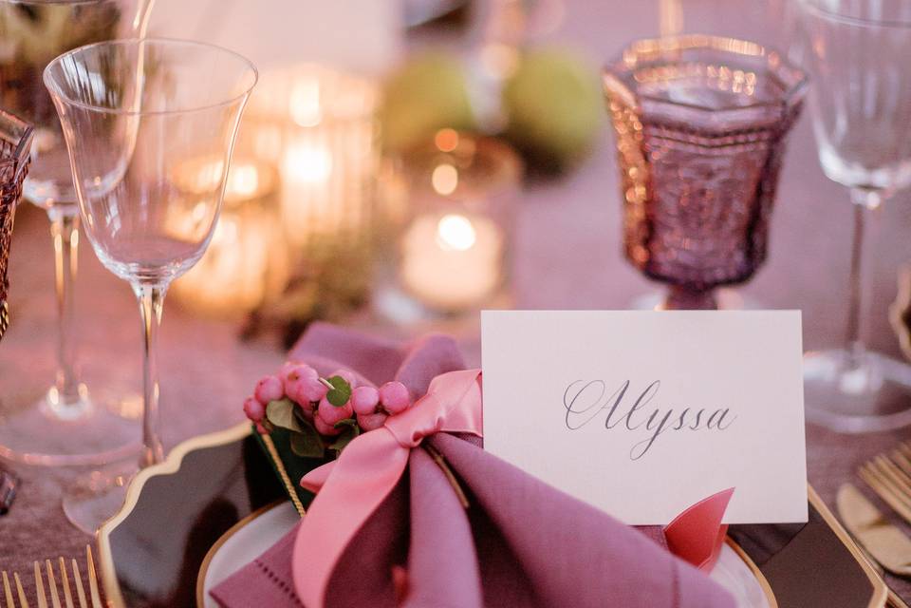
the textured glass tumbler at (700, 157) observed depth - 60.7 centimetres.
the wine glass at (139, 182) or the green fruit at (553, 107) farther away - The green fruit.
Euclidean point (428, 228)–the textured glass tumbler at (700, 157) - 19.7 centimetres.
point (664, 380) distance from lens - 51.5 centimetres.
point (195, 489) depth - 51.8 centimetres.
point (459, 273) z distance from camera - 76.7 centimetres.
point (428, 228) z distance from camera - 77.0 centimetres.
